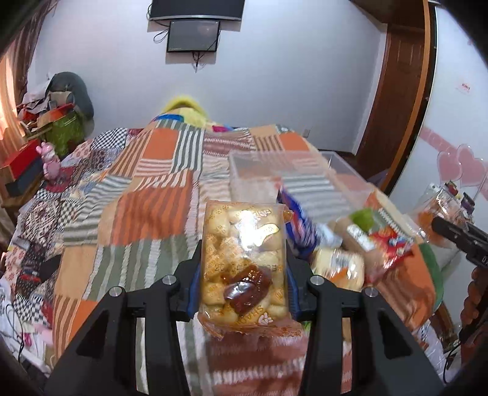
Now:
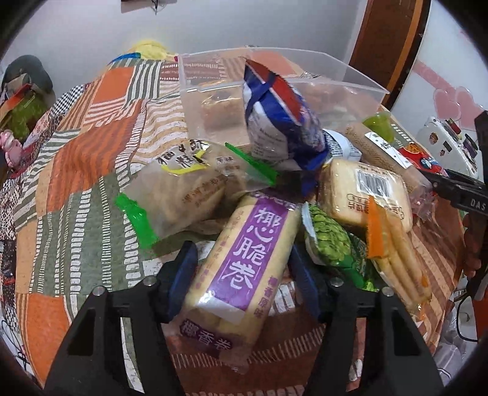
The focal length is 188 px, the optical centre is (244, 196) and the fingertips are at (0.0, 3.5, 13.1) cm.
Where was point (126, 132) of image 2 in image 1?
[185, 204]
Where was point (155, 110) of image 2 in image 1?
[207, 190]
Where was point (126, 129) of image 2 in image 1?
[184, 200]
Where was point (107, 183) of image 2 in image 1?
[177, 241]
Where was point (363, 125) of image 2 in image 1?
[348, 218]
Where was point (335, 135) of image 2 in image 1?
[325, 230]
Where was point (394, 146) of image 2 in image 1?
[369, 232]
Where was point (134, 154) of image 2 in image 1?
[197, 226]
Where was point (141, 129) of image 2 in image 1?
[197, 204]
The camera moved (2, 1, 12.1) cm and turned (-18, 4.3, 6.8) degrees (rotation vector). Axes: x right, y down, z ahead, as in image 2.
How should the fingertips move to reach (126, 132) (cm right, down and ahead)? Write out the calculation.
Match in image 1: (185, 204)
Lens distortion: too large to triangulate
Estimated depth ≈ 21.4 cm
Right of the camera ≈ -16.5 cm
Down from the camera ≈ -9.0 cm
Offset = (right, down, depth) − fingertips = (-16.5, -9.0, 21.4) − (0.0, 3.5, 13.1) = (-16.5, -12.5, 8.3) cm
Between the fingers? no
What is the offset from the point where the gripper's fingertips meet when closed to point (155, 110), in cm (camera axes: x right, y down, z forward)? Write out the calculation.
Match in image 1: (207, 190)
Lens distortion: too large to triangulate
Estimated depth ≈ 23.2 cm
Right of the camera ≈ -13.1 cm
Down from the camera ≈ -12.7 cm
Offset = (right, down, depth) − fingertips = (-13.1, -12.7, 23.2) − (0.0, 3.5, 13.1) = (-13.1, -16.2, 10.1) cm
Between the fingers? no
